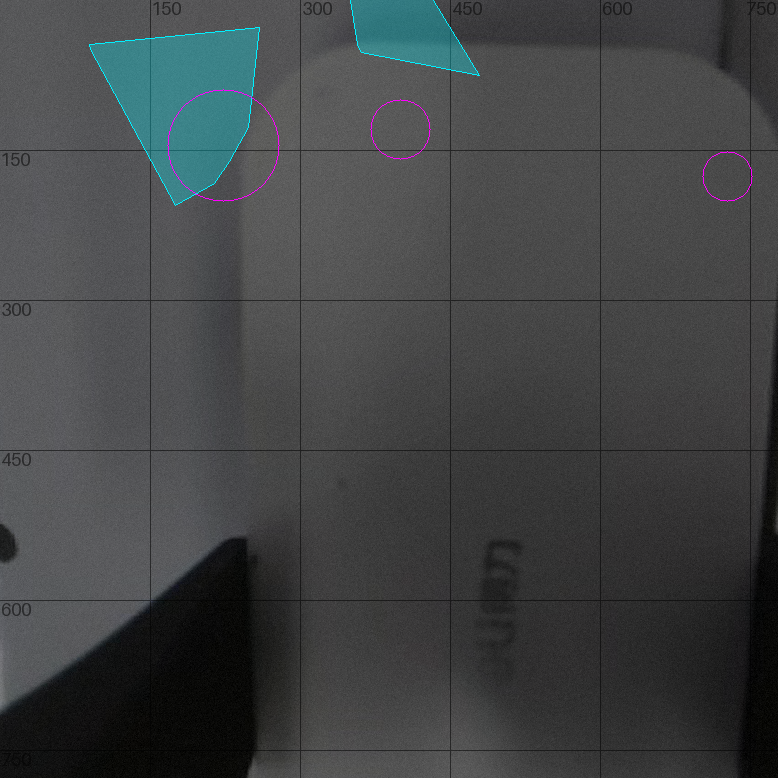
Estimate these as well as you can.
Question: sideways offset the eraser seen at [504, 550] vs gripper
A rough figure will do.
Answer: right by 1 mm

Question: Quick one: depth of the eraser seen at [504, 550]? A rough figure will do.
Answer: 108 mm

